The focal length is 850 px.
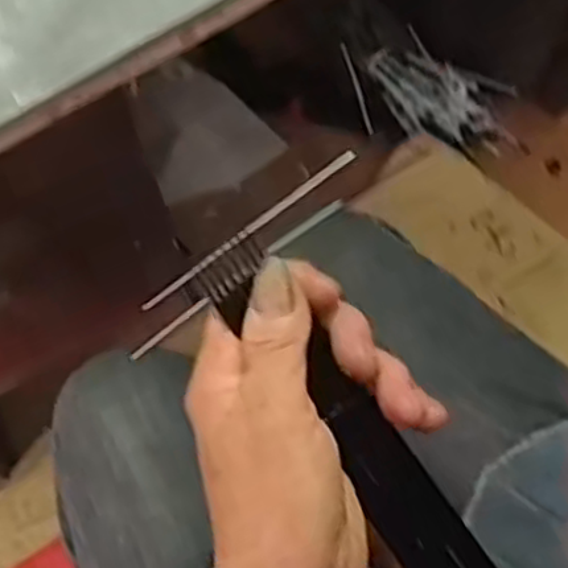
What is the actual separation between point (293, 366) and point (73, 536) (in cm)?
29.4

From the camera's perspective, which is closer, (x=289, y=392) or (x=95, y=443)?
(x=289, y=392)

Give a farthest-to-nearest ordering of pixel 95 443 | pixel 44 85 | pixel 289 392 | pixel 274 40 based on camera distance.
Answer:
pixel 274 40 → pixel 95 443 → pixel 44 85 → pixel 289 392

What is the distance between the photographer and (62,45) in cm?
41.8

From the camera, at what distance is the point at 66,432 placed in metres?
0.53

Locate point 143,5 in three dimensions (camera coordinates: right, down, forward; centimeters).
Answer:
(-7.2, -14.2, 42.2)

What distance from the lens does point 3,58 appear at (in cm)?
41.5

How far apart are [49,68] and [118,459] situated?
9.22 inches

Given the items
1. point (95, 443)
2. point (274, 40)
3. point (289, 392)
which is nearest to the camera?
point (289, 392)

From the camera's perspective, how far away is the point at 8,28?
0.42 m

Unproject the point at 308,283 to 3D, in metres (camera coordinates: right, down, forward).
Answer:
(0.009, 0.000, 0.320)

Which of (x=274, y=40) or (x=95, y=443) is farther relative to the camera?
(x=274, y=40)

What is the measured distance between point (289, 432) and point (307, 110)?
102.4cm

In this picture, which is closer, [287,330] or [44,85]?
[287,330]

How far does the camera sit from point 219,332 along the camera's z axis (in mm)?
324

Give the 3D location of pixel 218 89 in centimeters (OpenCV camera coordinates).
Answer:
(-8.9, -26.5, 113.7)

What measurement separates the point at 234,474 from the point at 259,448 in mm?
13

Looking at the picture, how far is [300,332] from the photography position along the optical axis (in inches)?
12.35

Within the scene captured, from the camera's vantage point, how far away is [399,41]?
3.987 feet

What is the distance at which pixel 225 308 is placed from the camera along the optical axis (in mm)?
322

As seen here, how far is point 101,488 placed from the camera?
1.657 ft

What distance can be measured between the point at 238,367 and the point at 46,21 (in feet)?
0.73

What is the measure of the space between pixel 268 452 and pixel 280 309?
53 mm
